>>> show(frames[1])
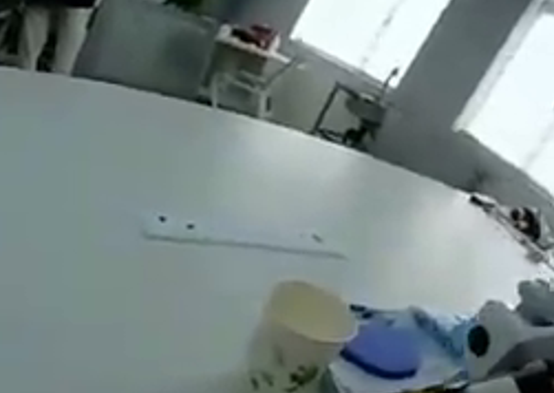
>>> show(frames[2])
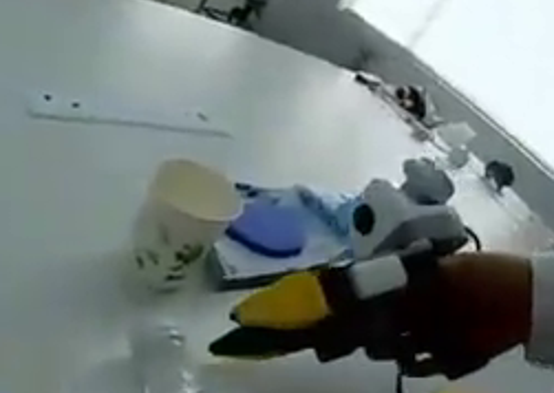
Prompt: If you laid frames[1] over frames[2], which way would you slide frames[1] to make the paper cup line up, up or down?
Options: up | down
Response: up

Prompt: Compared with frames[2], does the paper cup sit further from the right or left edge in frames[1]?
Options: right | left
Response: left

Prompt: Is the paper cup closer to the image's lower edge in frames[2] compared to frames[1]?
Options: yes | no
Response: no

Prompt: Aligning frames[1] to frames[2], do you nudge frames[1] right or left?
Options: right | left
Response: left

